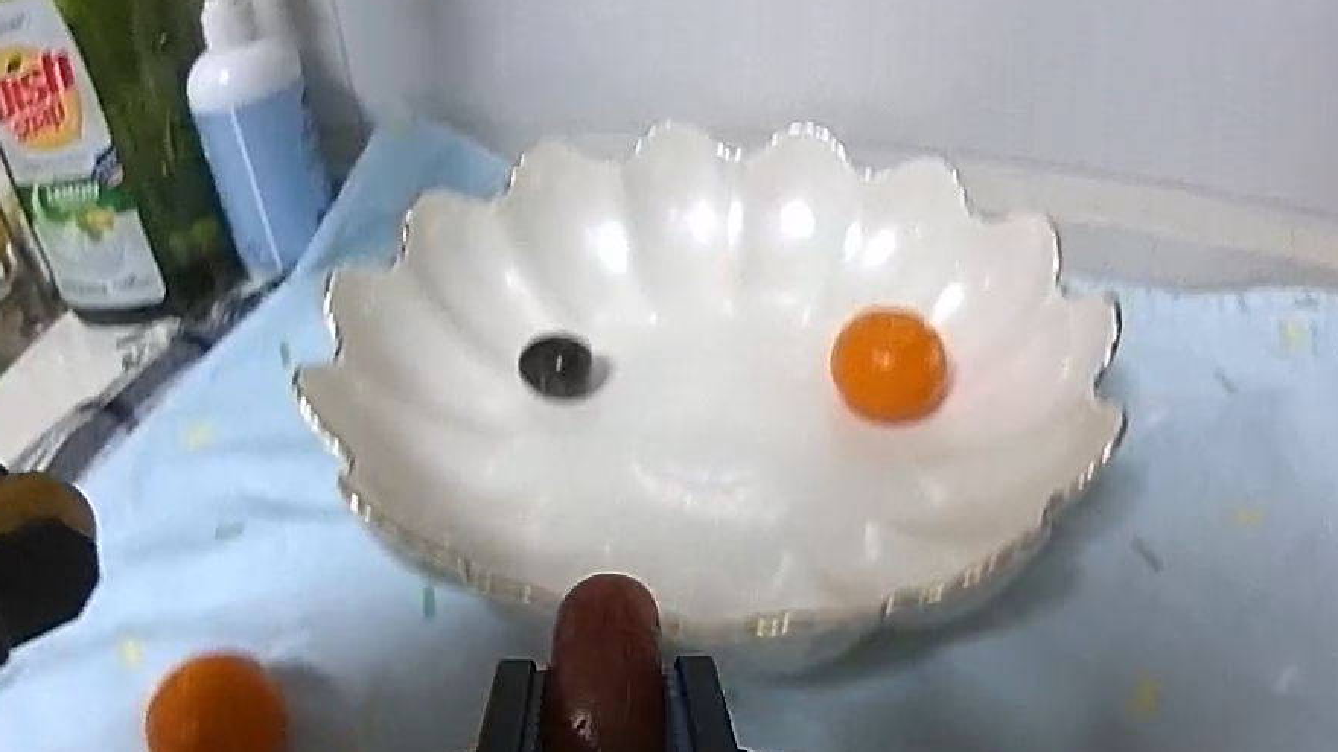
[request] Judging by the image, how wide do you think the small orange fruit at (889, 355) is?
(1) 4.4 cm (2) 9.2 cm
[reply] 1
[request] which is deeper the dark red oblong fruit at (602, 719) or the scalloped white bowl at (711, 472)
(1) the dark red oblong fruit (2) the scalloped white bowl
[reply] 2
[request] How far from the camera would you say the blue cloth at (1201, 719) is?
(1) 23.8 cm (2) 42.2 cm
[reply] 1
